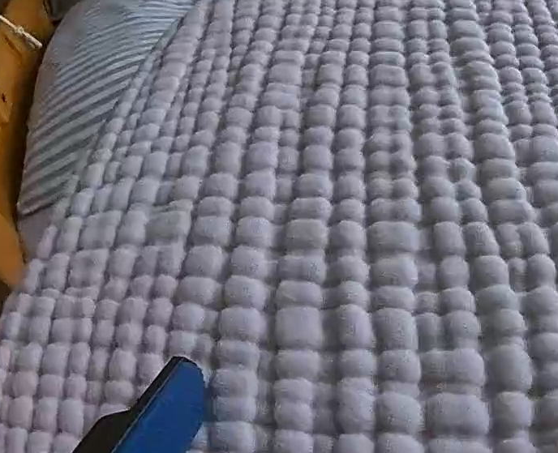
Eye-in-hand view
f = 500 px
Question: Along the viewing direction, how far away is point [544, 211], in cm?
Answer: The depth is 13 centimeters.

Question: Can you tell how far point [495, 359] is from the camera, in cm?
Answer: Around 11 centimeters.

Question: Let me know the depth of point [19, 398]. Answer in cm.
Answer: Estimated at 13 centimeters.

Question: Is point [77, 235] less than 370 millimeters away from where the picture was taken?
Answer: yes

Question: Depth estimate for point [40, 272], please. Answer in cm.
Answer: Point [40, 272] sits about 15 centimeters away.

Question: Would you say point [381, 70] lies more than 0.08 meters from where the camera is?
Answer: yes

